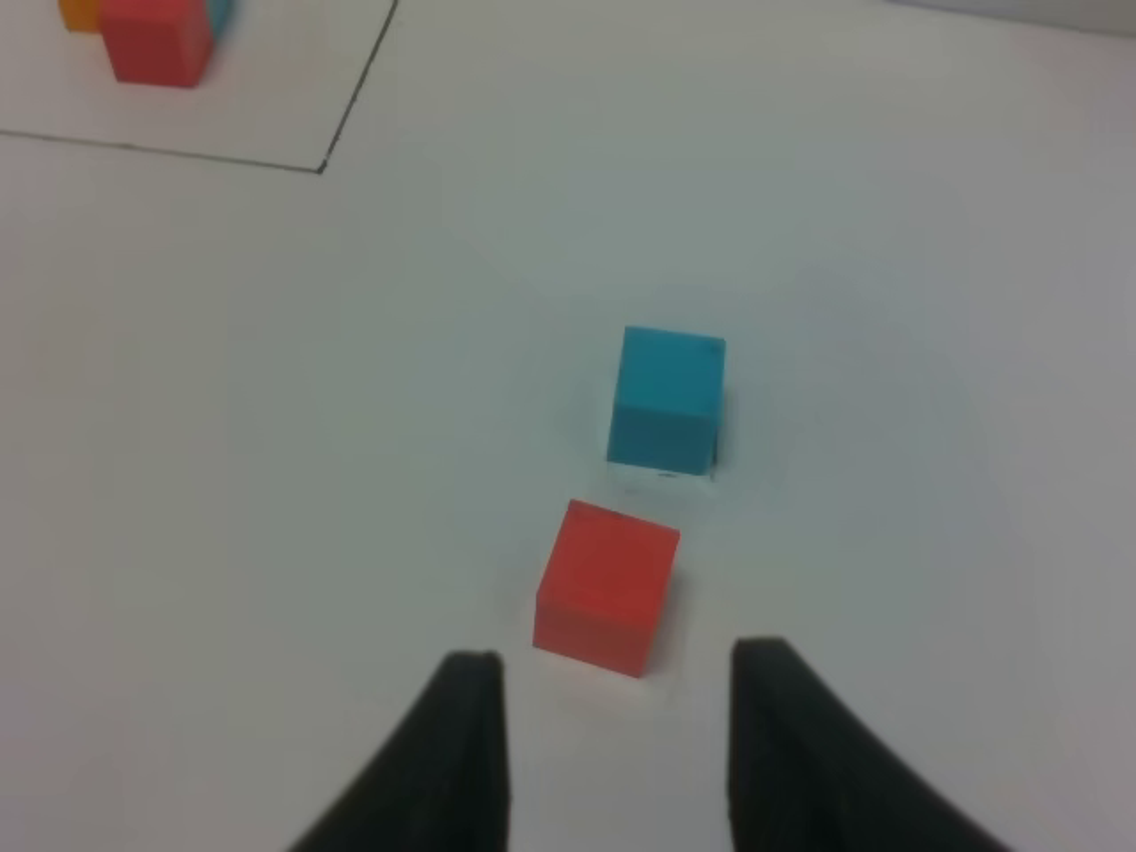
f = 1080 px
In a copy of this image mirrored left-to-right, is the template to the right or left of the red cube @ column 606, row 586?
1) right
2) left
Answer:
1
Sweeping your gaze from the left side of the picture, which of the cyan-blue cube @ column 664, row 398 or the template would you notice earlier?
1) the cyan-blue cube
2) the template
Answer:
2
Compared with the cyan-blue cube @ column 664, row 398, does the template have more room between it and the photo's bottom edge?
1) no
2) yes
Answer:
2
